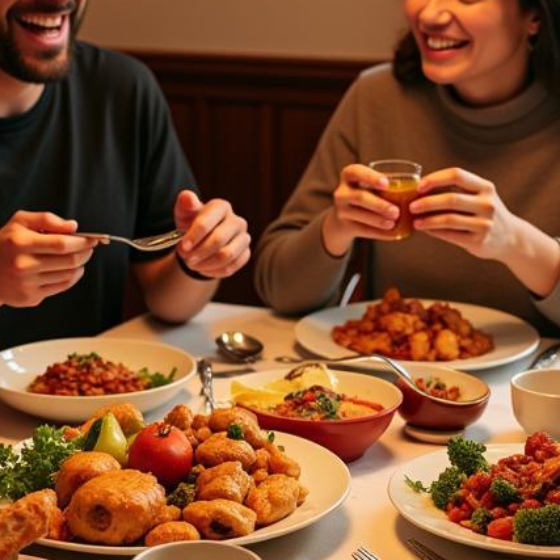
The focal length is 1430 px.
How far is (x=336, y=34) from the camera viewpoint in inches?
189

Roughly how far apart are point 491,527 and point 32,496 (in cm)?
50

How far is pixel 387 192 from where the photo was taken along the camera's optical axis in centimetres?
237

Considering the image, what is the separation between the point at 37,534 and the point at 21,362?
773 millimetres

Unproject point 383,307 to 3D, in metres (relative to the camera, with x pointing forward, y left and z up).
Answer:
(2.38, -0.17, -0.04)

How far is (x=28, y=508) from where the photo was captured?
142 cm

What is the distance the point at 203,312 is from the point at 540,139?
72 cm

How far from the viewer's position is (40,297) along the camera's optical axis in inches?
87.5

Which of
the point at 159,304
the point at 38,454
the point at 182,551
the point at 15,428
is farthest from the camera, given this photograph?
the point at 159,304

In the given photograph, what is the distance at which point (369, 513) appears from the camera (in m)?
1.71

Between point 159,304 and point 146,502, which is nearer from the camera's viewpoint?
point 146,502

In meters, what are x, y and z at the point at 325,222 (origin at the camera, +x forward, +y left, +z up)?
(2.54, -0.08, 0.10)

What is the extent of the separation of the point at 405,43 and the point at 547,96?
32 cm

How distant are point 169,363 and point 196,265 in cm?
30

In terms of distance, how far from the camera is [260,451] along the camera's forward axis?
5.53 ft

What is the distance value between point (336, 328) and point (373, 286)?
0.50m

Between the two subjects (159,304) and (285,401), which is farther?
(159,304)

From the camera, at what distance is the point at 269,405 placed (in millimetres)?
1955

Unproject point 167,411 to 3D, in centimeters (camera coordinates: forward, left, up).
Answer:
(207, 16, -19)

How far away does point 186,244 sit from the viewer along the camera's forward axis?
2423 millimetres

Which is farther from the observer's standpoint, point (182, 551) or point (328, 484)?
point (328, 484)

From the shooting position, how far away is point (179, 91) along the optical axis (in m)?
5.10

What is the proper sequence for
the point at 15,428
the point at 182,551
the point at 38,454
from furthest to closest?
the point at 15,428 → the point at 38,454 → the point at 182,551
